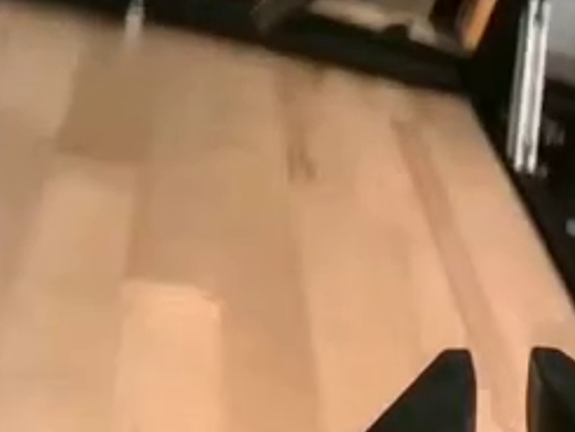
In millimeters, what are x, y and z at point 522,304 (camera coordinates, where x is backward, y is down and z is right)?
(-474, 57, 152)

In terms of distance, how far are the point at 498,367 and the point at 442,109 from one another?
32.1 centimetres

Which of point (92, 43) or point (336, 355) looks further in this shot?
point (92, 43)

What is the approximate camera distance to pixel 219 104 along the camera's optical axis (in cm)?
56.9

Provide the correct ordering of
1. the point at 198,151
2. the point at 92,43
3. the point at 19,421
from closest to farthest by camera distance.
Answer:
the point at 19,421
the point at 198,151
the point at 92,43

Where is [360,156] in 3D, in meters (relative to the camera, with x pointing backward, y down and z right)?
(-0.569, -0.044, 0.056)

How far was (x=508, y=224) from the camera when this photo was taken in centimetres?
55.1

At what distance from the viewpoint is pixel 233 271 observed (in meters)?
0.425

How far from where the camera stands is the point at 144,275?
40.4 centimetres

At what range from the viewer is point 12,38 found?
561 mm

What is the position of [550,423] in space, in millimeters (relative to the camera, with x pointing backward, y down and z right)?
(-81, 24, 30)

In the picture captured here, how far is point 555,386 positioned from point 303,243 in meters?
0.379

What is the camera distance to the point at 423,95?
0.697 meters

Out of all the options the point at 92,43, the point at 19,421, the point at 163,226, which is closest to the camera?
the point at 19,421

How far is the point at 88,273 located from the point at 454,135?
361 millimetres

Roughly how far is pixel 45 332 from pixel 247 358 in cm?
9.1

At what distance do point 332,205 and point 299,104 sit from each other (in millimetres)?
129

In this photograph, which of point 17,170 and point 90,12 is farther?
point 90,12

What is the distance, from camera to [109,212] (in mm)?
439

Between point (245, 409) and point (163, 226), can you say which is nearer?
point (245, 409)

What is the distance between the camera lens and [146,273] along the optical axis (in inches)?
15.99

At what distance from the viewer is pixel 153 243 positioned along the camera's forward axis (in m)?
0.429

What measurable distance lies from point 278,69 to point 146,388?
1.191 feet
